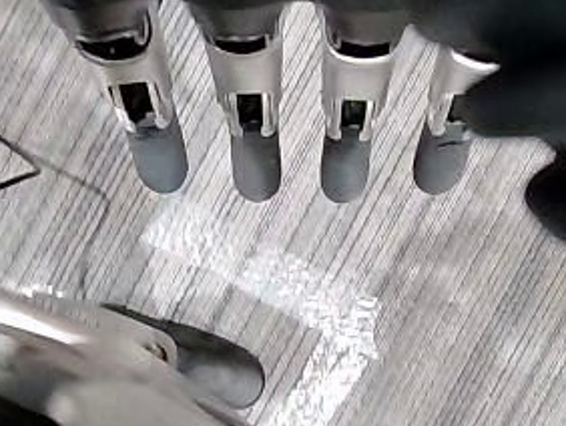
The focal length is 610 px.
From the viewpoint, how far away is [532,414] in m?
0.59

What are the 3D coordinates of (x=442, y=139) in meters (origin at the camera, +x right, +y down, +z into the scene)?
(0.039, -0.017, 0.150)

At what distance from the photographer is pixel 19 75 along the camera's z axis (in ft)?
1.88

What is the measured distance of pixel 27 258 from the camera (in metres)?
0.56

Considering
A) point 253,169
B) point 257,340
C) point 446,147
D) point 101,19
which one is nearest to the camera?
point 101,19

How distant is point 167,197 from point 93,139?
0.278ft

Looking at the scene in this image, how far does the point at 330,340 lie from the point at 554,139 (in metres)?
0.54

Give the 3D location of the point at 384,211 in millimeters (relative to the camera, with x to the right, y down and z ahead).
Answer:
(98, 0, 585)

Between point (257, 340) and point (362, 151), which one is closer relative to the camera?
point (362, 151)

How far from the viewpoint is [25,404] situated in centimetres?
14.2

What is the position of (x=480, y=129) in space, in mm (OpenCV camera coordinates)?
(21, -8, 64)

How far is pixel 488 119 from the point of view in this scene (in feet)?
0.20

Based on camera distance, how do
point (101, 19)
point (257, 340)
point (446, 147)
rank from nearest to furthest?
point (101, 19) → point (446, 147) → point (257, 340)

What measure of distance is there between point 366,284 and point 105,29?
0.50 metres

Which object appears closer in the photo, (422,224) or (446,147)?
(446,147)

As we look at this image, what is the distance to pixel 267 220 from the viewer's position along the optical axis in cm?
57.8

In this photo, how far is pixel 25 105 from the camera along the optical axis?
0.57 metres

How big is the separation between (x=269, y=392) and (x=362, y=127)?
0.45m

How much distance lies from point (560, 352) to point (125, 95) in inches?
22.82

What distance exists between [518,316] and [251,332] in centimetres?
26.6

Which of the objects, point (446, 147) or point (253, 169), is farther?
point (253, 169)

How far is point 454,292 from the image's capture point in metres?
0.59

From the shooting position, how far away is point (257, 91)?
0.16 m
